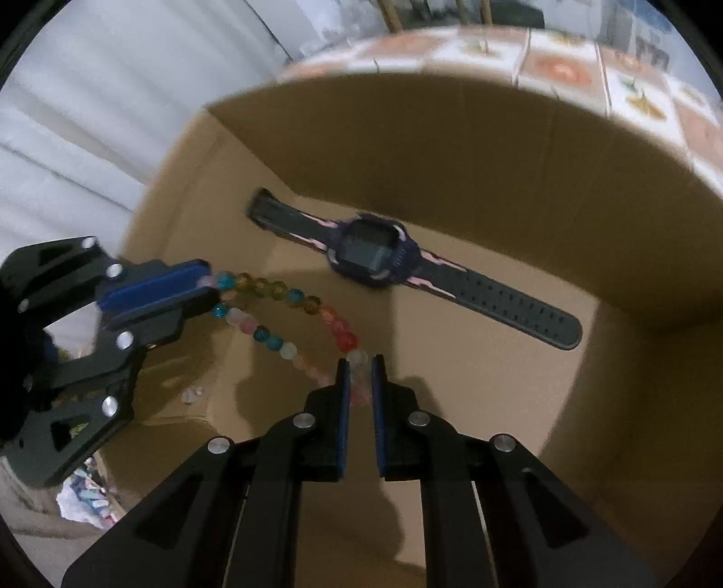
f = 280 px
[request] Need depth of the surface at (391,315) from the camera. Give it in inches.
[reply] 6.5
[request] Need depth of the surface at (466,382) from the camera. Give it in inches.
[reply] 5.5
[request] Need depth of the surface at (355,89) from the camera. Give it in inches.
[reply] 3.6
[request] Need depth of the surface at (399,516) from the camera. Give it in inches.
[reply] 5.3
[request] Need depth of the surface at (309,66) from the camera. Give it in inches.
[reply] 11.0
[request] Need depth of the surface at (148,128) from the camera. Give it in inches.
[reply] 27.0
